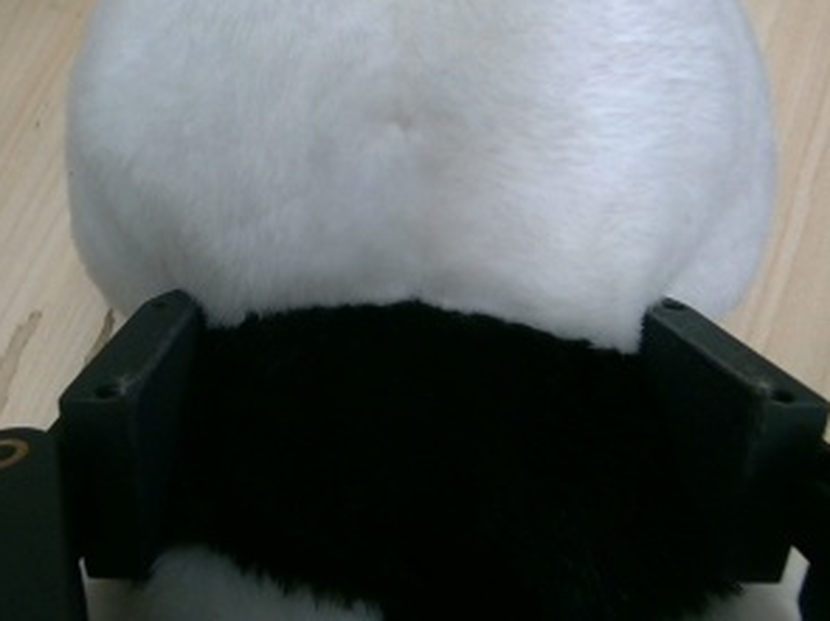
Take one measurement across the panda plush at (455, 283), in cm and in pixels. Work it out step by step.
Actual span ≈ 11.8 cm
Opposite edges: (99, 283), (744, 283)
Span in pixels = 744 - 99 = 645 px
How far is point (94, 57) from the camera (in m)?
0.097
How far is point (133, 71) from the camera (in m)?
0.092
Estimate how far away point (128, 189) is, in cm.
9.3
